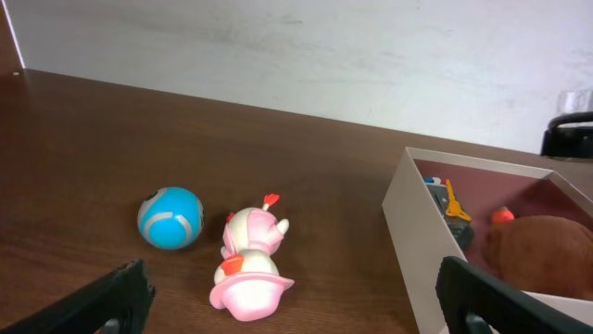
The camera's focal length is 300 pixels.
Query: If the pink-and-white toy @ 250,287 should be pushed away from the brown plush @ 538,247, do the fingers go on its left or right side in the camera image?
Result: right
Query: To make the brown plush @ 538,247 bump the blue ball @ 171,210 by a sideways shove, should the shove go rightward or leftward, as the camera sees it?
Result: leftward
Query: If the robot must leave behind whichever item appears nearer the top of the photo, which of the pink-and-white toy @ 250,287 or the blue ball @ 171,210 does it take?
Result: the pink-and-white toy
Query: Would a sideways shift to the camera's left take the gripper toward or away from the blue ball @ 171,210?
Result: toward
